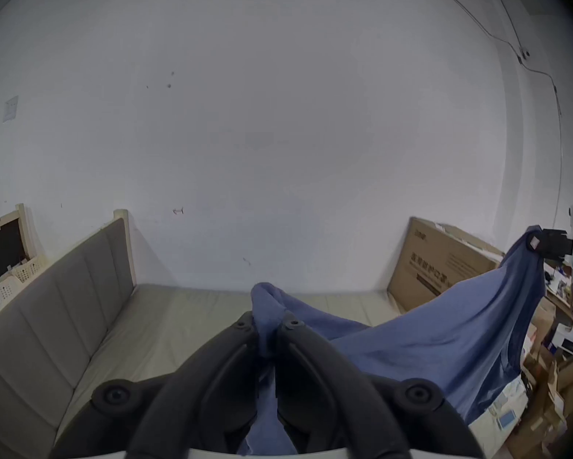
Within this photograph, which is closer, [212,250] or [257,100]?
[257,100]

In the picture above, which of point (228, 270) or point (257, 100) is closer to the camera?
point (257, 100)

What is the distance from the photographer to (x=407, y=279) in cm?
110.6

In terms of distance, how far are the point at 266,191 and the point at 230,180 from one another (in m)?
0.164

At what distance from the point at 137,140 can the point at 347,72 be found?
3.253 feet

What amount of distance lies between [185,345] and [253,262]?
1.642 ft

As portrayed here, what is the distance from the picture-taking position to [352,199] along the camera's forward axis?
3.255ft

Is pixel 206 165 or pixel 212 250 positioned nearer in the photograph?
pixel 206 165

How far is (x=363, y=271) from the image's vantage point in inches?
45.98

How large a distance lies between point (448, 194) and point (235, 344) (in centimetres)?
155.8

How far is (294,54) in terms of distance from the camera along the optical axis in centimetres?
69.7

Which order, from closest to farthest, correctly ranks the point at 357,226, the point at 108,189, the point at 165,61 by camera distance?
the point at 165,61
the point at 108,189
the point at 357,226

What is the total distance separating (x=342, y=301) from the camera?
1.078 metres

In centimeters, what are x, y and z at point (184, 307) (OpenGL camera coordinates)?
(-44.8, -35.0, -80.9)

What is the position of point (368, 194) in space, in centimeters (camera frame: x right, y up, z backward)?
(41.9, 17.6, -100.0)

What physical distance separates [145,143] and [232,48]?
0.555 metres

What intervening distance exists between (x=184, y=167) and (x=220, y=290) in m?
0.616

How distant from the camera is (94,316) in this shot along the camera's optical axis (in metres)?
0.469

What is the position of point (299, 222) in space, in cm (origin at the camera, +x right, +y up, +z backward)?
(6.1, 3.2, -97.3)

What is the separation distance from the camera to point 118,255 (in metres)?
0.684

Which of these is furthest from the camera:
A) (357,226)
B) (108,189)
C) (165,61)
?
(357,226)

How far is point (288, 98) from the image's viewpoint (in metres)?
0.767

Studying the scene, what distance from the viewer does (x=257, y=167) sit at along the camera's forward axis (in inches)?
33.33
